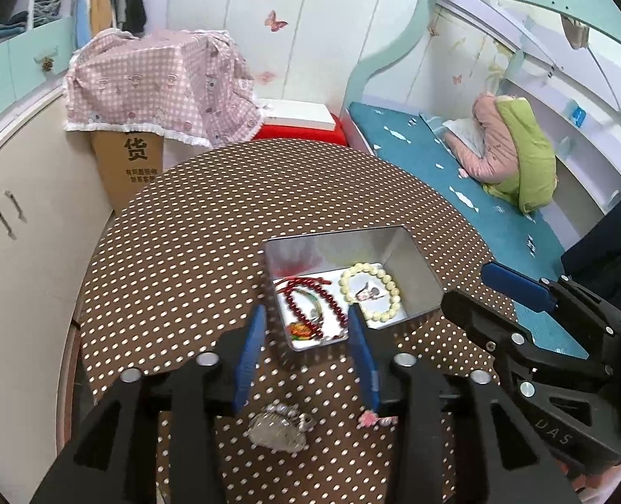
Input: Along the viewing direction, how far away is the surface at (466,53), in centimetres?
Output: Around 110.2 centimetres.
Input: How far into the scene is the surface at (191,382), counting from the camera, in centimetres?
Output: Around 6.4 centimetres.
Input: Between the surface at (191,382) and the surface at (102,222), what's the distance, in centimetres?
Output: Around 126.7 centimetres.
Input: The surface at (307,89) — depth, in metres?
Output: Around 1.342 metres.
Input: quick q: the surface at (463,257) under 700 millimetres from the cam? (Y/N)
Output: Y.
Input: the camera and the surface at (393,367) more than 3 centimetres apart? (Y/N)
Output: Y.
